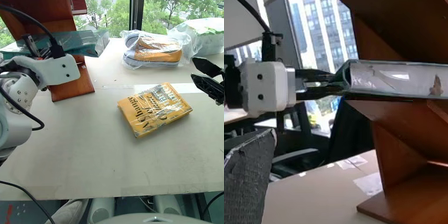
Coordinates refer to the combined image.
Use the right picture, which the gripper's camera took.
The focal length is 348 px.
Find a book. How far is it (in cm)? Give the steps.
Position in the image: (423, 79)
Opposite edges: (414, 97), (415, 62)
Size in pixels = √((415 - 414)² + (97 - 62)²) = 35 px
Real size ≈ 3.6 cm
Depth = focal length · real size / size in pixels = 348 · 3.6 / 35 = 35.8 cm
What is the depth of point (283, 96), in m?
0.328
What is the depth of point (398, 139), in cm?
53.4
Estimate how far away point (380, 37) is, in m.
0.491
